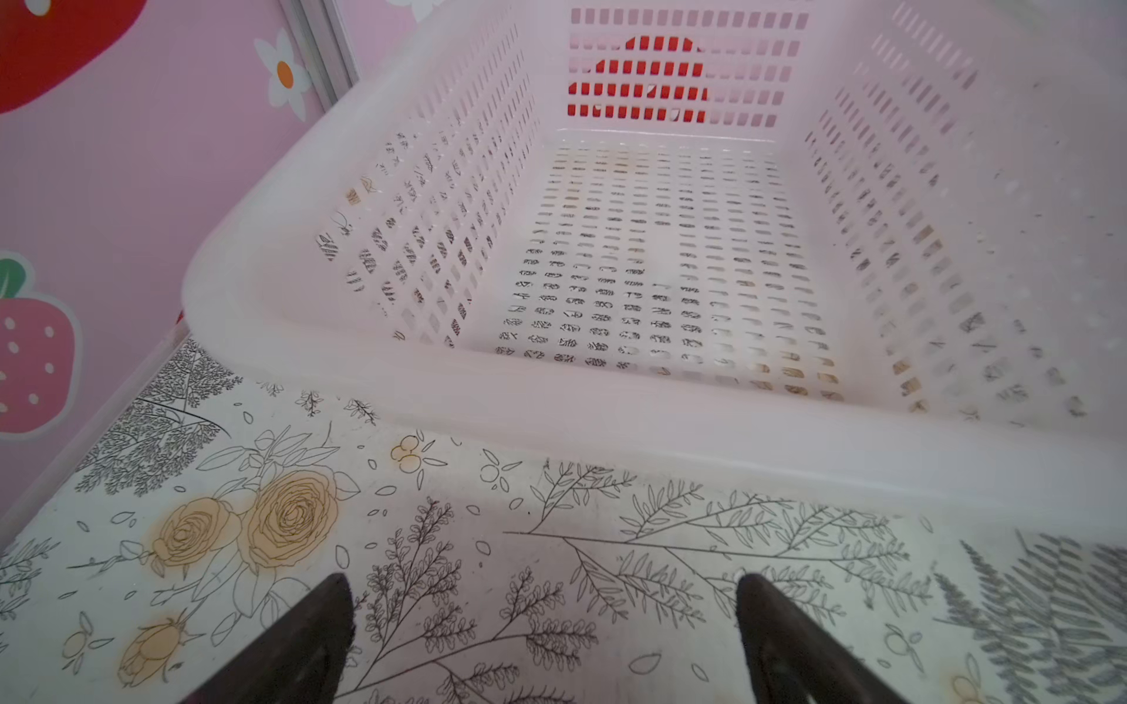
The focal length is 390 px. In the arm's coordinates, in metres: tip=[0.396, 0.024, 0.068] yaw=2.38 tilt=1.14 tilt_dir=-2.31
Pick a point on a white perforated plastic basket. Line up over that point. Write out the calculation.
White perforated plastic basket: at (749, 236)
Spot straight below the gripper: (552, 633)
Error right in the image ≈ 0.129 m
Error up in the image ≈ 0.198 m
Image right, in the arm's axes = (cos(yaw), sin(yaw)) = (cos(2.38), sin(2.38)) = (-0.724, 0.690)
Image up, in the arm's axes = (-sin(yaw), cos(yaw)) = (-0.690, -0.724)
Move = error right · image right + error up · image up = 0.129 · (-0.724, 0.690) + 0.198 · (-0.690, -0.724) = (-0.230, -0.054) m
New position = tip + move = (0.396, 0.024) + (-0.230, -0.054) = (0.166, -0.030) m
Distance to move = √((-0.230)² + (-0.054)²) = 0.236 m
Already lined up (within 0.02 m)? 0.236 ≥ 0.02, so no
